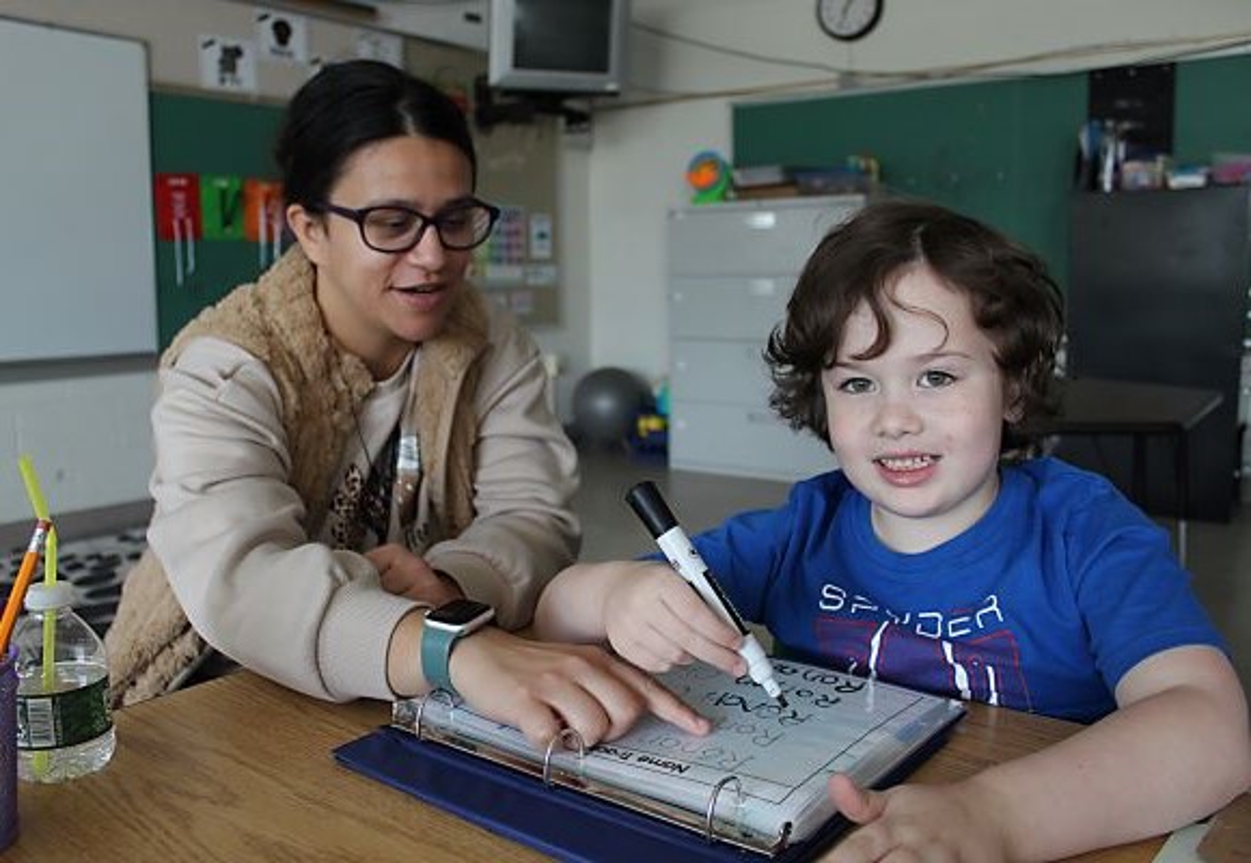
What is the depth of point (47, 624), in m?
0.737
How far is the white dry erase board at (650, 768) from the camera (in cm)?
71.8
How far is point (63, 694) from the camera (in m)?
0.726
